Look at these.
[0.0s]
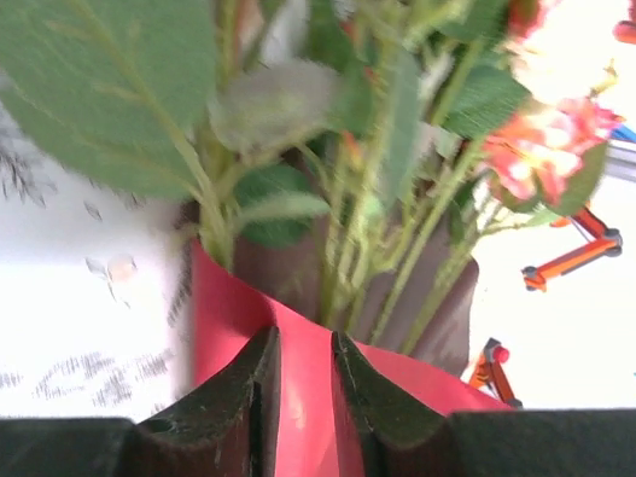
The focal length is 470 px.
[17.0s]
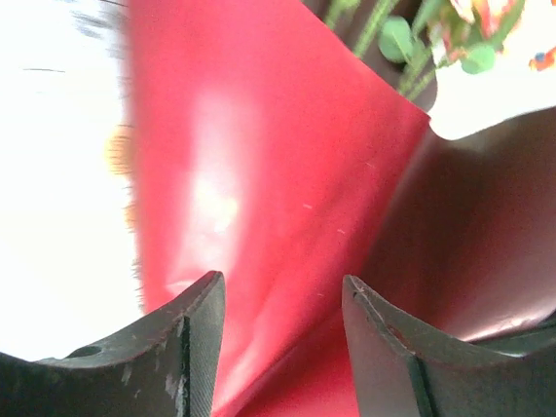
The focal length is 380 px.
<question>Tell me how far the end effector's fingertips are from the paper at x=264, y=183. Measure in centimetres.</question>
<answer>about 12.1 cm</answer>
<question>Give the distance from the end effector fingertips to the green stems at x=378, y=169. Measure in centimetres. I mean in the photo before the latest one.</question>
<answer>about 5.8 cm</answer>
